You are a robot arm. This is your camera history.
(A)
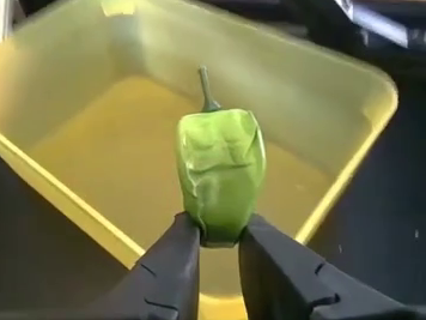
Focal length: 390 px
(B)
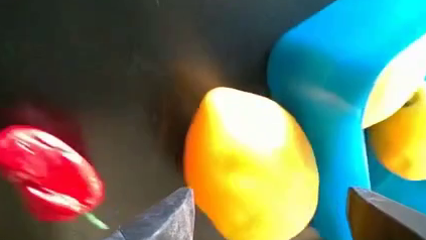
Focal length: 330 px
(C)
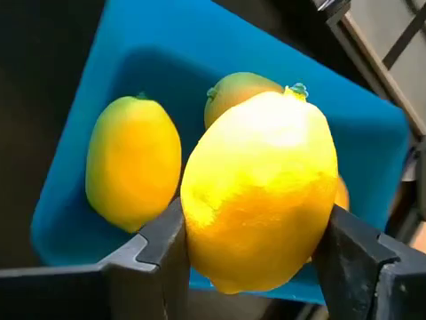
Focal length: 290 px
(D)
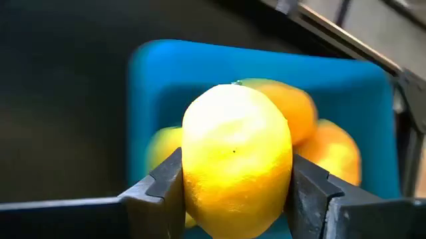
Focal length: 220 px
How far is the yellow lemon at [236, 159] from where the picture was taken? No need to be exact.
8 centimetres
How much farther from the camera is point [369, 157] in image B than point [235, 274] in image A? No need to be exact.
3 centimetres
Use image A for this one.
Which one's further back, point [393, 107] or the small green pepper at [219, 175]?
Point [393, 107]
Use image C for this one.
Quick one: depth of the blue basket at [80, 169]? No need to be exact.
13 centimetres
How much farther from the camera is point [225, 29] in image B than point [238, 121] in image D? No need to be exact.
7 centimetres
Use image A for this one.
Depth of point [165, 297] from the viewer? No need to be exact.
6 centimetres
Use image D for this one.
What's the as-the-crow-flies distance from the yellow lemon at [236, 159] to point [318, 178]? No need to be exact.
3 centimetres
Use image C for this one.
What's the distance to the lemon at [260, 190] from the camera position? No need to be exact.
8 centimetres
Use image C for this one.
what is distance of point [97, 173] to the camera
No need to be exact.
13 centimetres
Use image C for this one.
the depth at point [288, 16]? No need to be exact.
22 centimetres
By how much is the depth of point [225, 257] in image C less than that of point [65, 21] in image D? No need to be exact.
9 centimetres
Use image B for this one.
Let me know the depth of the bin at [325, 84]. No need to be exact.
12 centimetres
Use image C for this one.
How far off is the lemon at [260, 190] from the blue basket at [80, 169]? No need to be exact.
9 centimetres
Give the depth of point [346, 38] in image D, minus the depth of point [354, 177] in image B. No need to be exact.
10 centimetres
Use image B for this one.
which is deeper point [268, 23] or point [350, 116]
Point [268, 23]
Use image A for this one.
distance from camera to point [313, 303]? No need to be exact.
6 centimetres
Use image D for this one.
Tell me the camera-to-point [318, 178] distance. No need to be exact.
7 centimetres
